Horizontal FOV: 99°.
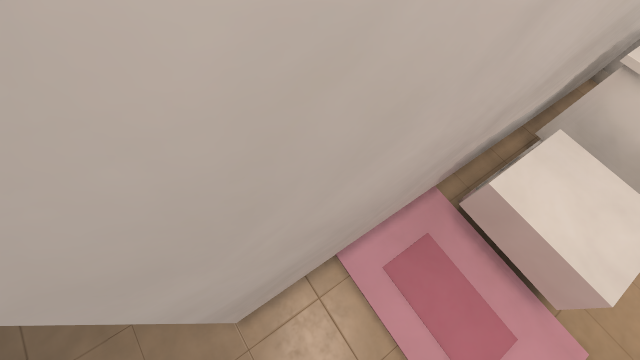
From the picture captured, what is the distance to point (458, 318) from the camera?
3.521 feet

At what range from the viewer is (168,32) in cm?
10.3

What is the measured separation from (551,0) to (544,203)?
90.0 centimetres

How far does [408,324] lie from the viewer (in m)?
1.050

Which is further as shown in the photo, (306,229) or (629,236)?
(629,236)

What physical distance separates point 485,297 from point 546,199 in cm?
45.1

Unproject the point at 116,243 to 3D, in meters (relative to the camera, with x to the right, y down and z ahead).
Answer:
(-0.139, 0.043, 0.189)

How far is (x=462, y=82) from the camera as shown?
13.83 inches

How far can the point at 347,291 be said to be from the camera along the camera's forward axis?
3.607 feet

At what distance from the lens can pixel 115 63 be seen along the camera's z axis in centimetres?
10.1

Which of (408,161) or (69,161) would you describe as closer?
(69,161)

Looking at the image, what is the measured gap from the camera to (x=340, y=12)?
0.144 meters

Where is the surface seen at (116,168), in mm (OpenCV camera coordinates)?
(-102, -6, 139)

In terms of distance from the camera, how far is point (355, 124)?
0.263 meters

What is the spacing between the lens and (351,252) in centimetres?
115.4

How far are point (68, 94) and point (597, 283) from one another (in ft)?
4.163

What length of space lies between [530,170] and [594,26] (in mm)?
594

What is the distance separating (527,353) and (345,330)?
69.3cm

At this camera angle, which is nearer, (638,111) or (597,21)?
(597,21)

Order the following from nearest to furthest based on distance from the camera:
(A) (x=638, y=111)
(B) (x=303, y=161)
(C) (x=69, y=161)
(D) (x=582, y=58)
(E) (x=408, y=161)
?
(C) (x=69, y=161) < (B) (x=303, y=161) < (E) (x=408, y=161) < (D) (x=582, y=58) < (A) (x=638, y=111)

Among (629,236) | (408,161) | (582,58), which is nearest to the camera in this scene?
(408,161)

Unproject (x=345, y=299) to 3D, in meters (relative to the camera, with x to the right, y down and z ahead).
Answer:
(0.100, 0.468, 1.085)

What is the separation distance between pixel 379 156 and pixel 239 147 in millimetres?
252
